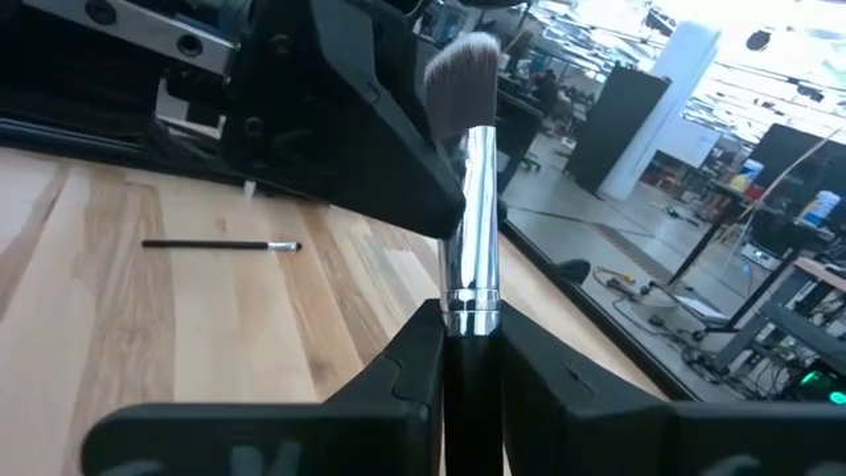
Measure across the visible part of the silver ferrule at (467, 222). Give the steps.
Actual size ≈ 4.7 cm
Edge pixels: (466, 135), (470, 335)
Size in the image = √((470 − 466)² + (335 − 135)²) = 200 px
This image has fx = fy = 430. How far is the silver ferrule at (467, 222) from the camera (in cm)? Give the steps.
Distance from the camera = focal length × actual size / size in the image = 430 × 4.7 / 200 = 10.1 cm
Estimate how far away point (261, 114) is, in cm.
10.8
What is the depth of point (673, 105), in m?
4.63
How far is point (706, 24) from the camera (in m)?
4.37
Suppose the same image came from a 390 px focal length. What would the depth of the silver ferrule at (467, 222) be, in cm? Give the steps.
Distance from the camera = focal length × actual size / size in the image = 390 × 4.7 / 200 = 9.2 cm
